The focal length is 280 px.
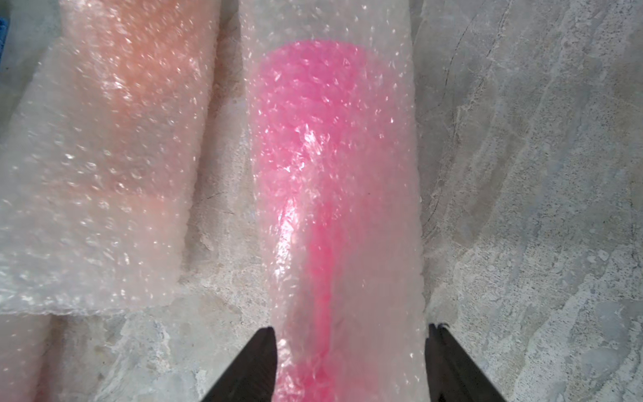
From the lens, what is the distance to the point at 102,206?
172 mm

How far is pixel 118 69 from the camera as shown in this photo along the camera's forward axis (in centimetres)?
18.5

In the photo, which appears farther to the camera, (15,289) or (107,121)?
(107,121)

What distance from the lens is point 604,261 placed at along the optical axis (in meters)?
0.17

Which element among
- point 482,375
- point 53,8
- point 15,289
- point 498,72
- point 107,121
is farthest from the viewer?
point 53,8

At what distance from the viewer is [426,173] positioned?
0.20 metres

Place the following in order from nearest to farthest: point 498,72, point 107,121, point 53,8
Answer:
point 107,121 → point 498,72 → point 53,8

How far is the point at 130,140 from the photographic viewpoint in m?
0.18

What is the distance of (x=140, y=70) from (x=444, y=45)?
0.22 meters

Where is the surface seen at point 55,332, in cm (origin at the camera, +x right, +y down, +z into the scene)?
(-20.2, 9.3, 23.4)

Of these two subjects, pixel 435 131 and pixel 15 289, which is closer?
pixel 15 289

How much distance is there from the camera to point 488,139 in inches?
7.65

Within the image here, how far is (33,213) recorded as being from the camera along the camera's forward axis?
161 mm

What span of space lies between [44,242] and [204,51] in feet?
0.49

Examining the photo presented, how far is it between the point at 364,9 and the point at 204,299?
20.8cm

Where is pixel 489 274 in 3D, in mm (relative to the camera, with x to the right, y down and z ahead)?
(113, 46, 181)

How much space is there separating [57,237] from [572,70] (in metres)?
0.35

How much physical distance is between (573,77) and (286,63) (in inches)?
8.41

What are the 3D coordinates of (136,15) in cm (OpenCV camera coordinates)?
(-12.1, -11.4, 18.7)

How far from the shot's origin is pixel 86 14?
0.18 meters

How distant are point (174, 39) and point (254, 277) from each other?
169 mm

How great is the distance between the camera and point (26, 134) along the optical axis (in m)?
0.17
